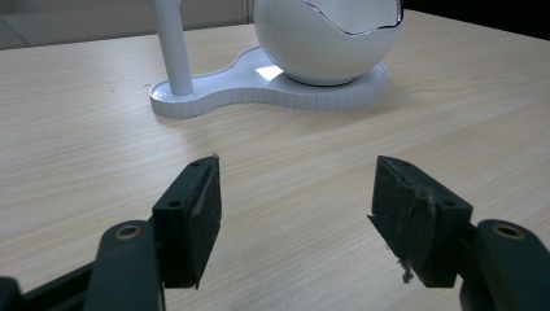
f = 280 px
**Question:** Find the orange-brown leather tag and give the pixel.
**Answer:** I can't spot any orange-brown leather tag.

**Question:** camera to point x=489, y=230 distance pls
Report lengths in cm. Tell me briefly.
**Answer:** Depth: 6.3 cm.

**Question:** Depth order question: does point x=96, y=74 come after the bowl going away from the camera?
**Answer:** Yes

**Question:** Which one's nearer, point x=109, y=16 or point x=362, y=184? Tell me briefly.
**Answer:** Should be point x=362, y=184.

